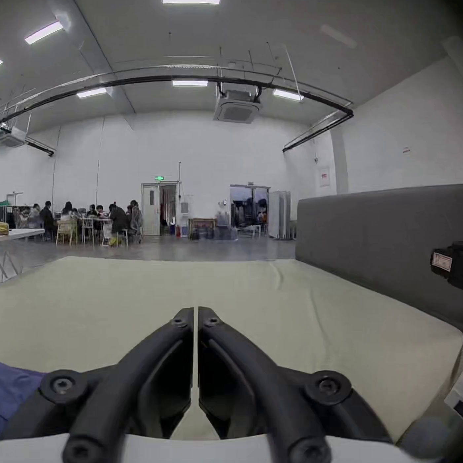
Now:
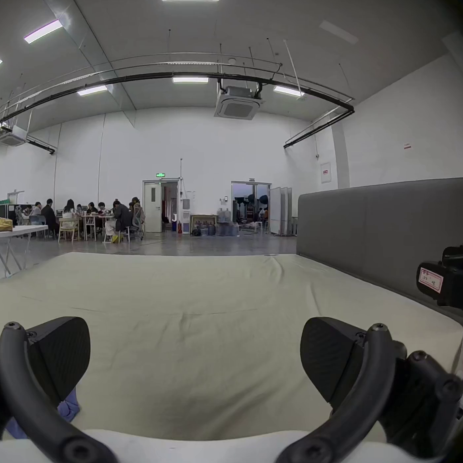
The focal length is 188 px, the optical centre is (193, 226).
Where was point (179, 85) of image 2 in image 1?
[178, 88]
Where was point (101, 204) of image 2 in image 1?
[99, 207]
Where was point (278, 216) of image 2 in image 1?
[277, 220]
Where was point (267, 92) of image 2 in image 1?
[266, 96]
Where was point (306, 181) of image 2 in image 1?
[305, 185]
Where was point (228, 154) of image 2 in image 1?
[227, 158]
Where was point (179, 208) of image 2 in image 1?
[177, 211]
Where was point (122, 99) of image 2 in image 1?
[121, 102]
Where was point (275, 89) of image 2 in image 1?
[274, 93]
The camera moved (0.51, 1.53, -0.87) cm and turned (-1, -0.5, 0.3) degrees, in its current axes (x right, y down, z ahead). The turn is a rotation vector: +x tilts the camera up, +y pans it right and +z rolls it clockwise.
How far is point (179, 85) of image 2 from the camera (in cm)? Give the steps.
In image 1: (178, 88)
Lens distortion: too large to triangulate
Estimated depth: about 538.0 cm
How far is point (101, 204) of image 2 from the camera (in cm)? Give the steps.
In image 1: (99, 207)
Lens distortion: too large to triangulate
Estimated depth: about 602.6 cm
